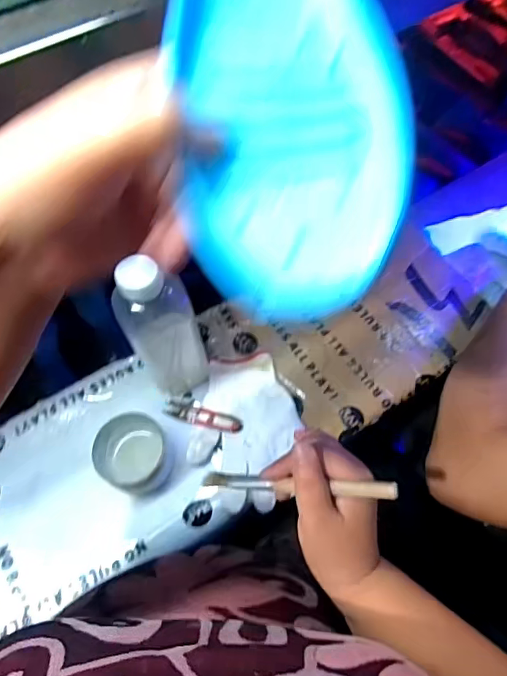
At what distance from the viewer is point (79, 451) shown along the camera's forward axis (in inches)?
23.33

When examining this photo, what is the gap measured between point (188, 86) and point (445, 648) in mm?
371

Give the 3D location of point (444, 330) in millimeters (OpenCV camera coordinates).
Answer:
(263, -10, 666)

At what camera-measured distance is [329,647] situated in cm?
27.8

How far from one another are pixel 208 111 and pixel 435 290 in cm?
57.7

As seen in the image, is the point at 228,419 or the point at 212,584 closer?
the point at 212,584

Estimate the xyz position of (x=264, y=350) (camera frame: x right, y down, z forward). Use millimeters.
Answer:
(14, 17, 647)

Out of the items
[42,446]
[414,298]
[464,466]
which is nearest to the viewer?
[464,466]

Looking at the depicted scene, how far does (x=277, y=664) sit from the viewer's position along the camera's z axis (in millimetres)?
253

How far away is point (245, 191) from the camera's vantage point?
18.8 centimetres

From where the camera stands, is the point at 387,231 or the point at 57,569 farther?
the point at 57,569

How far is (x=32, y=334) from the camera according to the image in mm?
231

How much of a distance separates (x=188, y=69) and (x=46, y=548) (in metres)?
0.540

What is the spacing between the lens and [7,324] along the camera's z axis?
21.3 cm

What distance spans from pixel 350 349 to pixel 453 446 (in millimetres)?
215

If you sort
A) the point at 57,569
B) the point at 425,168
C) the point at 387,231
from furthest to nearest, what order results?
the point at 425,168 > the point at 57,569 > the point at 387,231

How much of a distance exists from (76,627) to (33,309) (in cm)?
17.2

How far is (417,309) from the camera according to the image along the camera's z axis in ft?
2.234

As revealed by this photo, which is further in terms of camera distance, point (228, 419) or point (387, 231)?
point (228, 419)

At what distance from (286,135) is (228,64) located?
0.040 meters

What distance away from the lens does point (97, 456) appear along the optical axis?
548 millimetres

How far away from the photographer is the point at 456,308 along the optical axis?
68.2 centimetres

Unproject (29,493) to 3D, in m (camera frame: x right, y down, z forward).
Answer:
(-0.267, 0.185, 0.577)
